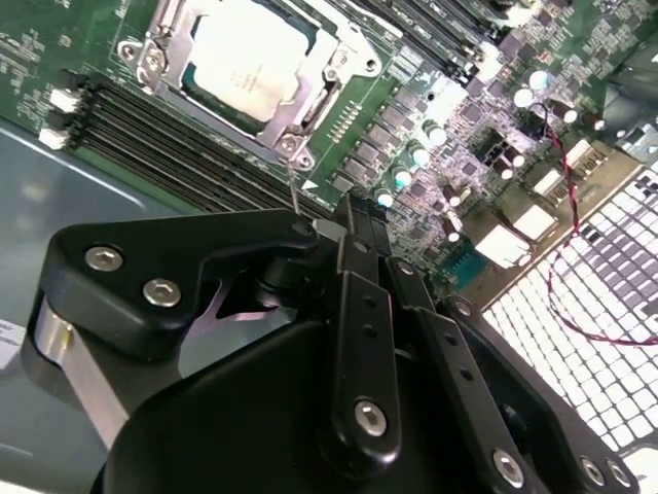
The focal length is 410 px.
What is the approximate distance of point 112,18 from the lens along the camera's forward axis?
0.175m

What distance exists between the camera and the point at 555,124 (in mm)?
197

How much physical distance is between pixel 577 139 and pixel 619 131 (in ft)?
0.076

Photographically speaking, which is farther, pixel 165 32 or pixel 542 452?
pixel 165 32

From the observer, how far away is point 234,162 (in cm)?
20.8

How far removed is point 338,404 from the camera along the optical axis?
62 millimetres

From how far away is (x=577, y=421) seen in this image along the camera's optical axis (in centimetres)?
8.8

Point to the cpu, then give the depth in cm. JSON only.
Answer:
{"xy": [247, 56], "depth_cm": 17.5}

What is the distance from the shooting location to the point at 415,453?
2.68 inches

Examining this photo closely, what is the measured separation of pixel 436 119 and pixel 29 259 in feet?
0.850

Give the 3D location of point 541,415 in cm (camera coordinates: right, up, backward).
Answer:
(4.6, -3.7, -8.8)

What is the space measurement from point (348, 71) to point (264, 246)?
11.6cm

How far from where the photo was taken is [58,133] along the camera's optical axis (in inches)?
7.33

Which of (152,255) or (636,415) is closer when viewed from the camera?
(152,255)

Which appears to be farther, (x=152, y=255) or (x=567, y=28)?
(x=567, y=28)

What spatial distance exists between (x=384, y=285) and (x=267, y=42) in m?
0.120

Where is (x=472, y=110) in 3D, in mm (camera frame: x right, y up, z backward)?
(70, 64, -195)

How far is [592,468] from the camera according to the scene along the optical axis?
7.6 centimetres
